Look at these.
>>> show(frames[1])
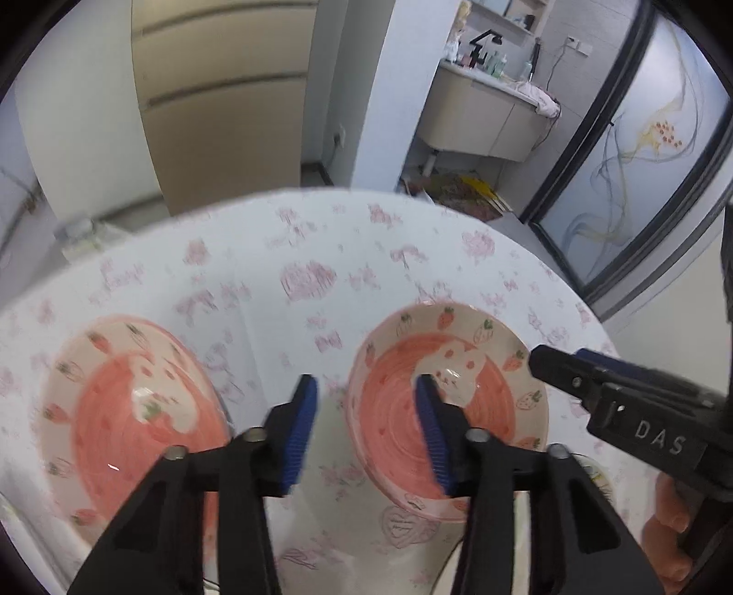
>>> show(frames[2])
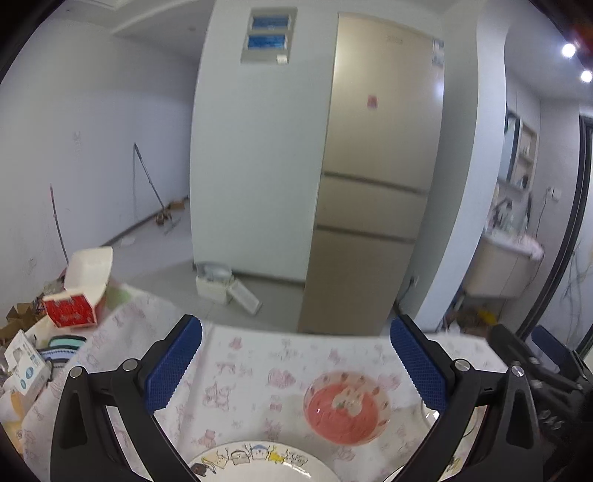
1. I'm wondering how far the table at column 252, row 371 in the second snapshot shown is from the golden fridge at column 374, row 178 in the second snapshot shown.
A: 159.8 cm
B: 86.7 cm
B
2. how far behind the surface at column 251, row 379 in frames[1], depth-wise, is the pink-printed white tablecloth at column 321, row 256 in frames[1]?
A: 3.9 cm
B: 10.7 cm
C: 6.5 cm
C
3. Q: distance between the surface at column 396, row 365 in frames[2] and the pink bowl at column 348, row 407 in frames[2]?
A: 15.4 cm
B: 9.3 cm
A
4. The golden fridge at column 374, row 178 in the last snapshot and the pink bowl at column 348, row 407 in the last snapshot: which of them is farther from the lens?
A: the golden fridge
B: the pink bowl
A
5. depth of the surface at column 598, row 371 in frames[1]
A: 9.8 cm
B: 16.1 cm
A
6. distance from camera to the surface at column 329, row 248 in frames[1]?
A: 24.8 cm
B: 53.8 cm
A
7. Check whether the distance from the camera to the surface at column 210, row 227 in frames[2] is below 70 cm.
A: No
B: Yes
A
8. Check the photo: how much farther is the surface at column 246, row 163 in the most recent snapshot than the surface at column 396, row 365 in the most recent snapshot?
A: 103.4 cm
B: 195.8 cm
A
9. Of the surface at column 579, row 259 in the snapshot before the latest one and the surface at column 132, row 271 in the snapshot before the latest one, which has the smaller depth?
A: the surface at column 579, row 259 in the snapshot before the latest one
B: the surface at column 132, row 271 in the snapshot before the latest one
B
